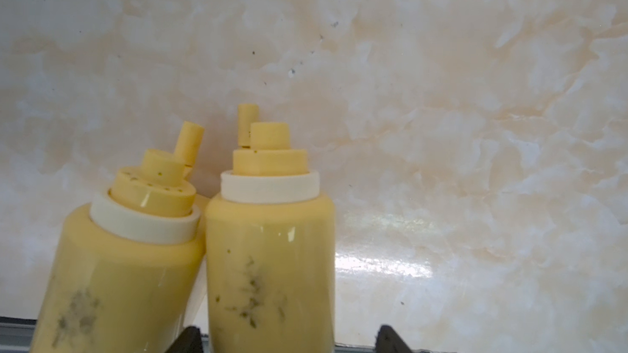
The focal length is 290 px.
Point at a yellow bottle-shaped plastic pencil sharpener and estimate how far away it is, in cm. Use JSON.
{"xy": [269, 213], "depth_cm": 8.7}
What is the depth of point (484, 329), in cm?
18.3
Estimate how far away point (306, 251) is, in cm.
8.8
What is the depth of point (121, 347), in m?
0.085
